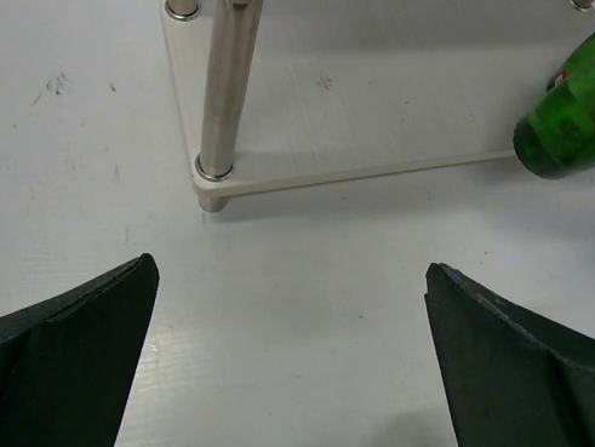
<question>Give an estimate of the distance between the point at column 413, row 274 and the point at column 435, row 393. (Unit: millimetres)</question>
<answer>105 millimeters</answer>
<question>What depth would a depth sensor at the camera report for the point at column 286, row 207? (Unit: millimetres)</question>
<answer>439 millimeters</answer>
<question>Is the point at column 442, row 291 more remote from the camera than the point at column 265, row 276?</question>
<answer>no</answer>
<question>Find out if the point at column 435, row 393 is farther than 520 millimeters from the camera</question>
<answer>no</answer>
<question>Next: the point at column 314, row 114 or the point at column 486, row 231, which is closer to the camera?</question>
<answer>the point at column 314, row 114</answer>
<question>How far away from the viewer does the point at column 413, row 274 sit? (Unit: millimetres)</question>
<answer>442 millimeters</answer>
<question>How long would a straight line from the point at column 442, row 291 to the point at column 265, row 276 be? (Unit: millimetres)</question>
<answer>288 millimeters</answer>
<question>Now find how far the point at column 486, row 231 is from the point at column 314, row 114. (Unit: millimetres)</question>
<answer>217 millimeters</answer>
